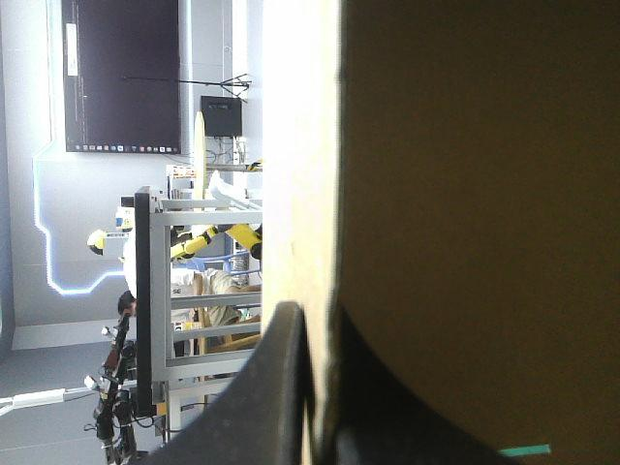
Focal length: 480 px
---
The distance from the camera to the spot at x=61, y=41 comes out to 2.11 m.
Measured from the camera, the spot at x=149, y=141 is 2.32 m away.
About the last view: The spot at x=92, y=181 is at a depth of 2.25 m.
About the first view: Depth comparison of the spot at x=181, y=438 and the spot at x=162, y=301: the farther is the spot at x=162, y=301.
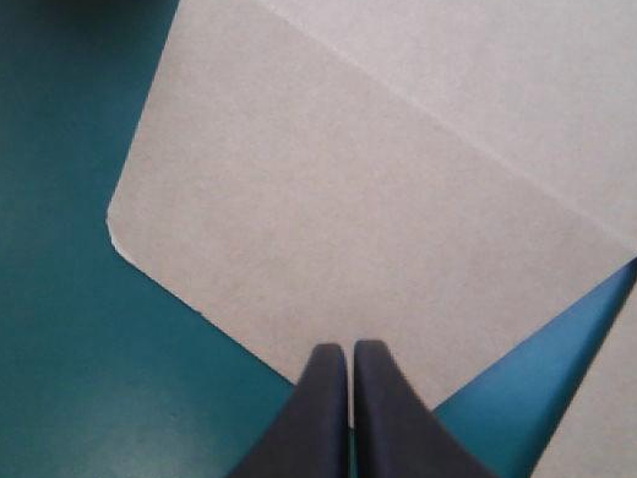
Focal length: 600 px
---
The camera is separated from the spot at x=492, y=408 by 0.18 m.
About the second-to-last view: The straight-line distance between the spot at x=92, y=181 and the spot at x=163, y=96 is 0.53 m.
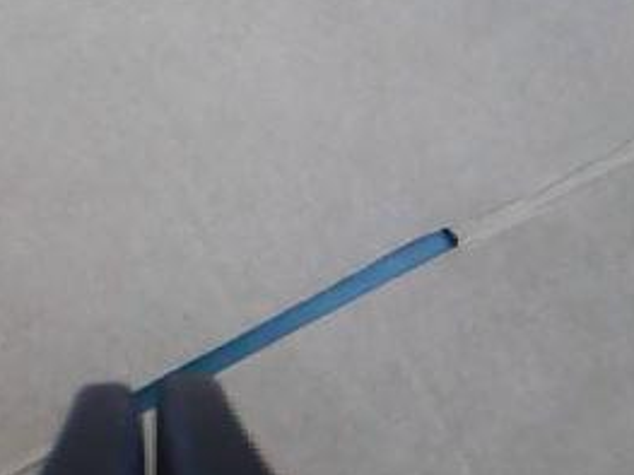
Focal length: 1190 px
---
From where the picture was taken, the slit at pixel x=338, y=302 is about 0.20 m away.
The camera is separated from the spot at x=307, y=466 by 0.20 m.
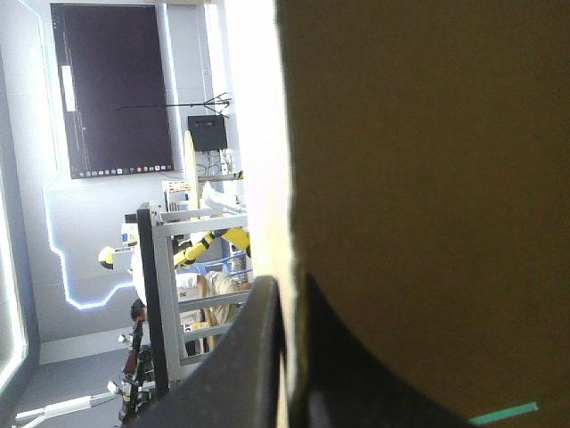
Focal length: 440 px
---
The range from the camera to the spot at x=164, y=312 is 1.07 m.
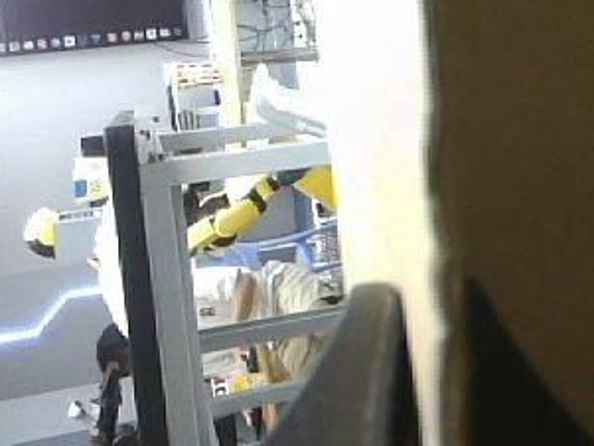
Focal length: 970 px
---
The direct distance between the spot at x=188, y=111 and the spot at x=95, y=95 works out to 0.59 m.
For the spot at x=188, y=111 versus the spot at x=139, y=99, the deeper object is the spot at x=139, y=99.
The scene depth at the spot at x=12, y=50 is 2.32 m.
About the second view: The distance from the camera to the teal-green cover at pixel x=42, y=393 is 0.19 m.
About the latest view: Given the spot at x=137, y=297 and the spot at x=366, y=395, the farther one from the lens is the spot at x=137, y=297.
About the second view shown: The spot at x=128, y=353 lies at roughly 0.19 m from the camera.
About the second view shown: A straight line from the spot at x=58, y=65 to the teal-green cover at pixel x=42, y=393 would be 0.10 m long.
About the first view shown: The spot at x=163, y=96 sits 2.34 m from the camera.
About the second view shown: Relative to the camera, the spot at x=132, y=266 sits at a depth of 0.20 m.
